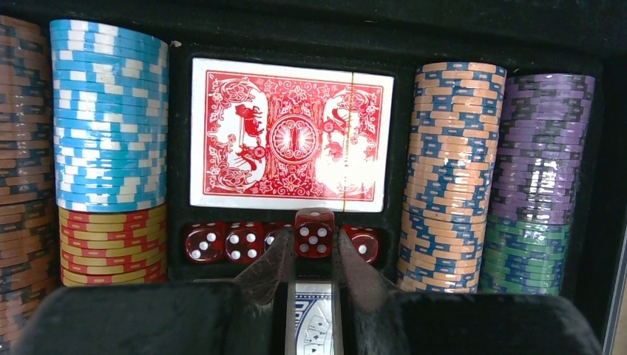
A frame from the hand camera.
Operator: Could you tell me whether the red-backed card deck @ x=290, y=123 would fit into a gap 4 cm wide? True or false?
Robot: false
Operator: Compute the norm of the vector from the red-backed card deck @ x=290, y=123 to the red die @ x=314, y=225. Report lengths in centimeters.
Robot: The red-backed card deck @ x=290, y=123 and the red die @ x=314, y=225 sit about 4.7 cm from each other.
